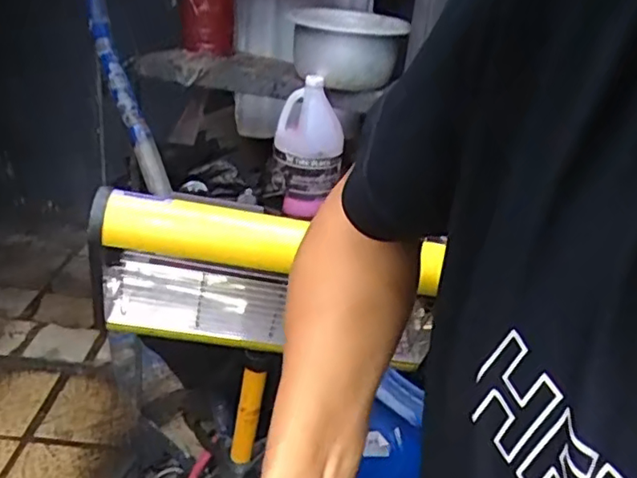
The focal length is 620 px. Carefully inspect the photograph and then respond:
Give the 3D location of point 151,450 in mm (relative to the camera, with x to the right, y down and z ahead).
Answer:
(-419, 530, 1549)

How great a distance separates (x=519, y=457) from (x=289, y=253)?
1.419 feet

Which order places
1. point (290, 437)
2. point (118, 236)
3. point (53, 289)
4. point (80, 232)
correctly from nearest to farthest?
point (290, 437) < point (118, 236) < point (53, 289) < point (80, 232)

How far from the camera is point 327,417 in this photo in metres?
0.364

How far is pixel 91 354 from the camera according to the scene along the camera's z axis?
6.578 feet

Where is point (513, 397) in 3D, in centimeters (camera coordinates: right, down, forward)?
(7.3, 5.9, 23.2)

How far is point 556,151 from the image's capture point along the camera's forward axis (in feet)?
0.698

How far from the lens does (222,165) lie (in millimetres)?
1273

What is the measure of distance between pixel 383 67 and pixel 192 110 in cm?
46.1

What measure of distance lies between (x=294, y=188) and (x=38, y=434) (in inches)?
42.86

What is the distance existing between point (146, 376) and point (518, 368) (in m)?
1.099

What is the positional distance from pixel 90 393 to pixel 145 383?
0.757 meters

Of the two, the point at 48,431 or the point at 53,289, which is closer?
the point at 48,431

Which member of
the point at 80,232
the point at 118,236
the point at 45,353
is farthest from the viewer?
the point at 80,232

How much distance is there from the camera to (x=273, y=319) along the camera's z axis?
2.319ft

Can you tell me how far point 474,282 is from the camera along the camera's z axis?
0.821 feet

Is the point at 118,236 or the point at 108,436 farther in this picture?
the point at 108,436

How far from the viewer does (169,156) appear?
4.521ft

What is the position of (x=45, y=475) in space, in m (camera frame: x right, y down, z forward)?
(-0.719, 0.622, 1.625)

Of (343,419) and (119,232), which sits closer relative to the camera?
(343,419)

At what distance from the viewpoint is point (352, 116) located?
134.0 cm

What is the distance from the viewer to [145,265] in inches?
25.50

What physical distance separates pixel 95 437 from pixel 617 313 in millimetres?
1784
